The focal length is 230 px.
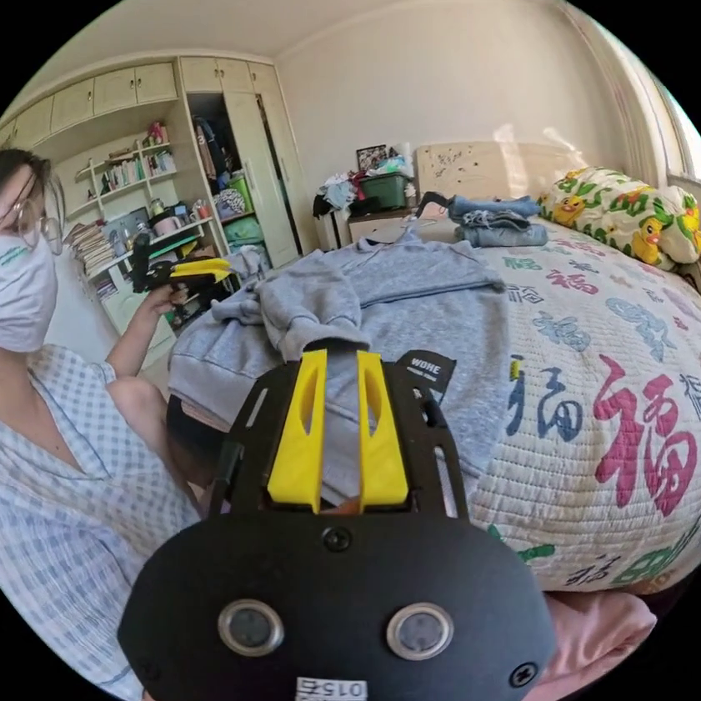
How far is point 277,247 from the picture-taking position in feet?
8.122

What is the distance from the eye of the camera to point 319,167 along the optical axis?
2308 mm

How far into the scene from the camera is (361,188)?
1956 mm

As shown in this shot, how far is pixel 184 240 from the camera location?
1691 millimetres

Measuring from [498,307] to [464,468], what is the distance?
254 mm

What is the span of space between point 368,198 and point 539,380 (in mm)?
2249

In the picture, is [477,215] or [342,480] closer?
[342,480]

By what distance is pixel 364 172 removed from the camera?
191.9 centimetres

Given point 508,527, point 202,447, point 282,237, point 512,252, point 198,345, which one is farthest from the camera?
point 282,237

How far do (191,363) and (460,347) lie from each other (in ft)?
1.291

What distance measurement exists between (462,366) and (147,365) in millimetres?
2324

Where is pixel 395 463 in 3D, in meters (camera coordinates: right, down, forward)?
(0.014, 0.034, 0.066)

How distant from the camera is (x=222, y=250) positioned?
1959 mm

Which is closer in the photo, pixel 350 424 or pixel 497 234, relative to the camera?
pixel 350 424

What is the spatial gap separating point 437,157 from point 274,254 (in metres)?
1.993

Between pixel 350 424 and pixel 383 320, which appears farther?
pixel 383 320

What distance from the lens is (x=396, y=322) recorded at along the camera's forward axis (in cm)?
31.4

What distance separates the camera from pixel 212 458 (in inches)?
9.79

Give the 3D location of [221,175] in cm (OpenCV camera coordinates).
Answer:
(-126.2, -176.5, 173.9)

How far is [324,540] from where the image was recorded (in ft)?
0.141

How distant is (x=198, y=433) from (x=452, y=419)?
1.062 feet

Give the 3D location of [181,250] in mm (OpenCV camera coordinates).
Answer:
(-1697, -1029, 1869)

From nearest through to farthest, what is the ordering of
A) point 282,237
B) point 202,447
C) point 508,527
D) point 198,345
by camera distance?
point 508,527
point 202,447
point 198,345
point 282,237
